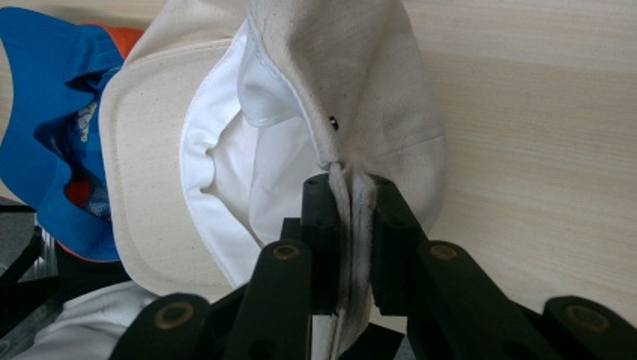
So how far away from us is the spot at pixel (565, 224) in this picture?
approximately 189 mm
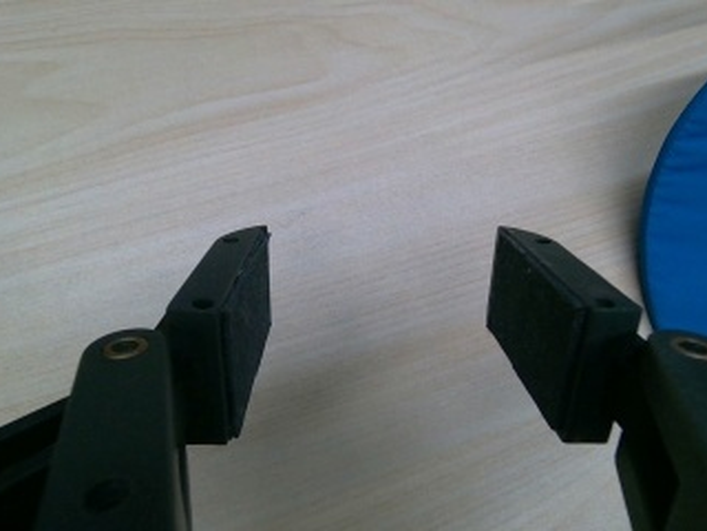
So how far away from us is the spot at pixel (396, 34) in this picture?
approximately 177 mm
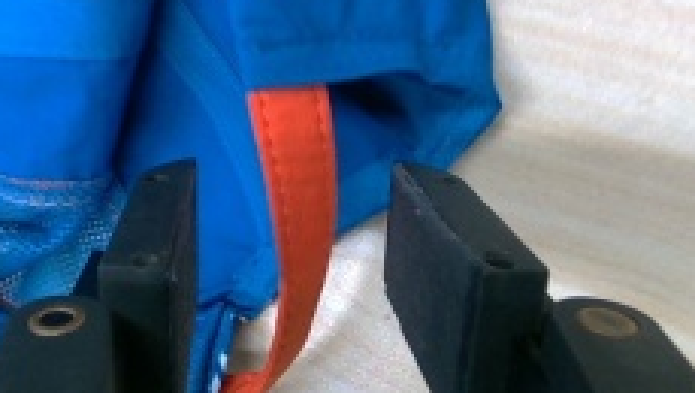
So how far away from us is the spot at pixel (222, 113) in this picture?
approximately 151 mm
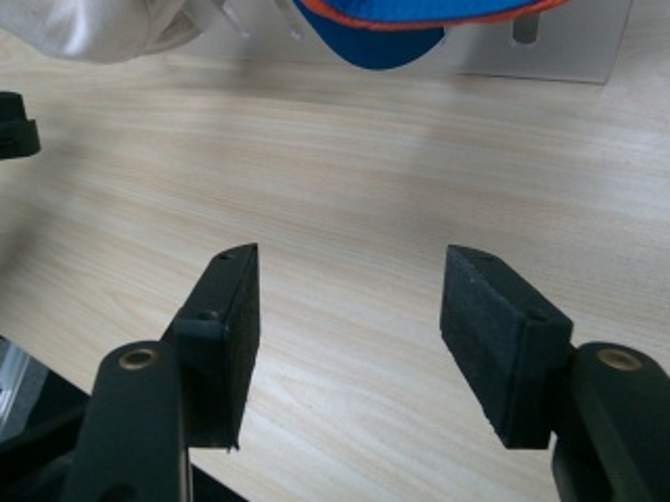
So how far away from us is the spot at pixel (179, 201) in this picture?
approximately 302 mm
